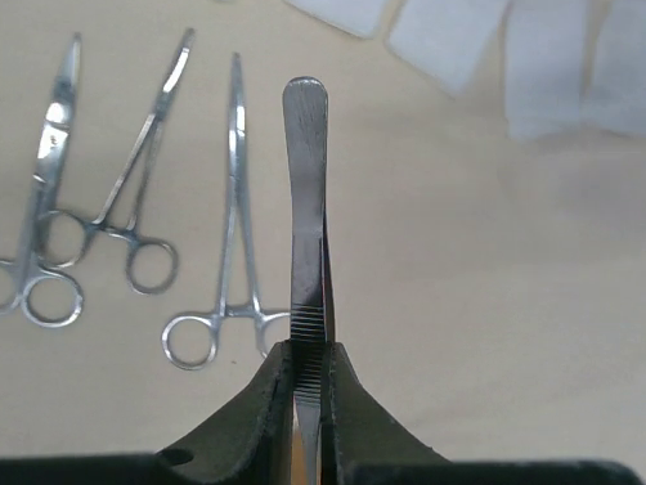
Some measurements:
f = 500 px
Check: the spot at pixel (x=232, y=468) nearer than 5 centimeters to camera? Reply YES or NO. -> NO.
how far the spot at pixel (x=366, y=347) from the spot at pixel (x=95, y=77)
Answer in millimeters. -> Approximately 190 millimeters.
